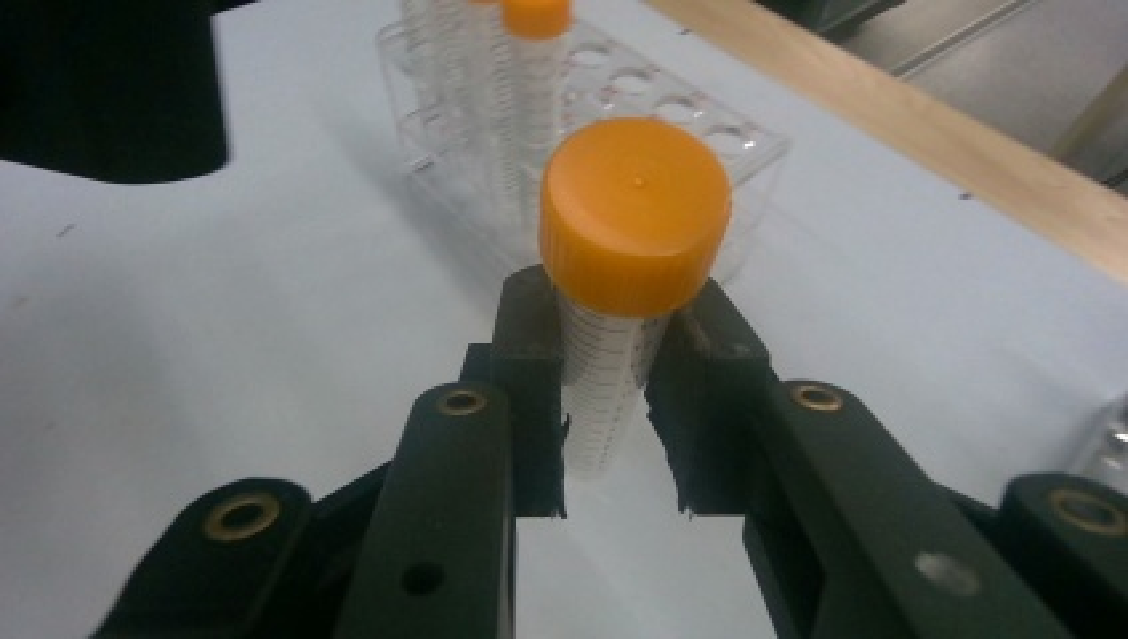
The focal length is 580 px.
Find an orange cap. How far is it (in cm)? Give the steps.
Position in the image: (637, 179)
Edge pixels: (629, 316), (641, 119)
Span in the image = sqrt((641 - 629)^2 + (316 - 119)^2) = 197 px
Physical span: about 2.1 cm
Distance from the camera = focal length * physical span / span in the image = 580 * 2.1 / 197 = 6.2 cm
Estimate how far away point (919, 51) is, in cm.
167.9
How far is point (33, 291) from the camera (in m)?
0.245
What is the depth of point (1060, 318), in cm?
25.3
